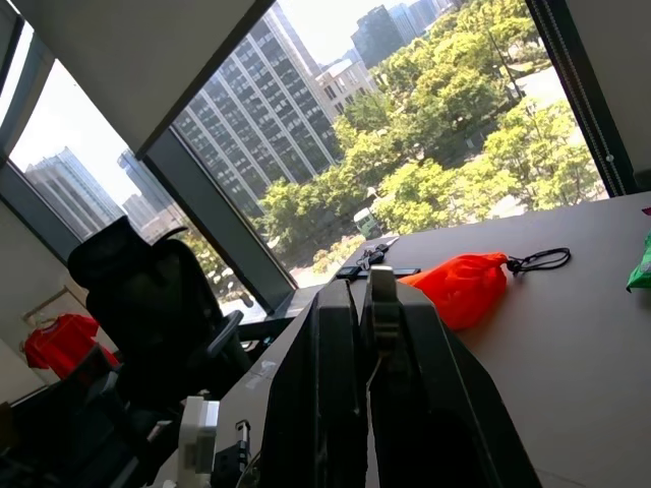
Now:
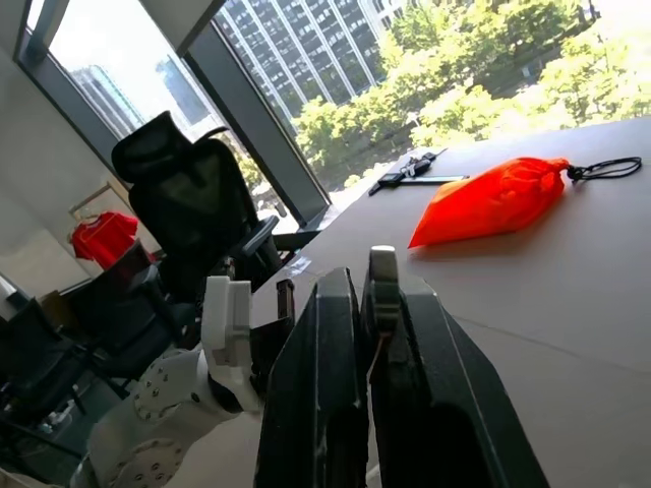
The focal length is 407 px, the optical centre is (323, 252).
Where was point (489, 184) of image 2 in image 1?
[438, 282]
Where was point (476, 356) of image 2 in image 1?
on the gripper
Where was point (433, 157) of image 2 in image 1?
[386, 248]
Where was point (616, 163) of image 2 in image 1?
[549, 253]
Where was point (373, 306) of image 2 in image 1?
on the gripper
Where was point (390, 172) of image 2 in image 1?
[347, 264]
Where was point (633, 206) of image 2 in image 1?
[569, 299]
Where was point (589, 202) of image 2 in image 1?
[530, 294]
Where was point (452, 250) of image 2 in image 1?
hidden
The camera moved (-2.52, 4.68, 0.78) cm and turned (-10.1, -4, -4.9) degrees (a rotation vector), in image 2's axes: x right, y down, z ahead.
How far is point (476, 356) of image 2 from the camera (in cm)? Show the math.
In image 1: it moves with the camera, so can't triangulate
Estimated depth ≈ 6.8 cm
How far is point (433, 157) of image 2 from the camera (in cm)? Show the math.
In image 1: (386, 248)
Lens distortion: small
With the camera's turn undone = (386, 248) rotated by (10.1, 4, 4.9) degrees = (420, 182)
Shift in y = 182 - 157 = 25 px
Pixels from centre = 182 - 252 = -70 px
Depth = (focal length · move down - pixels from centre · move ahead) / shift = (407 · 4.68 - (-70) · 0.78) / 25 = (1904.76 - (-54.6)) / 25 = 1959.36 / 25 = 78.4 cm
